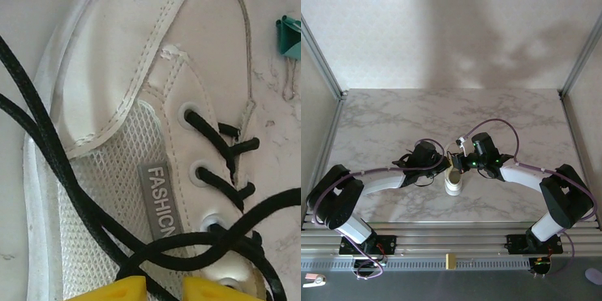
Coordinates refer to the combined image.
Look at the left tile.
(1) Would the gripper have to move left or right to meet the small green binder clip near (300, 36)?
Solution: right
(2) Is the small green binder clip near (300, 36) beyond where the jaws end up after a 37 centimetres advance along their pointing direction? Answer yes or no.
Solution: no
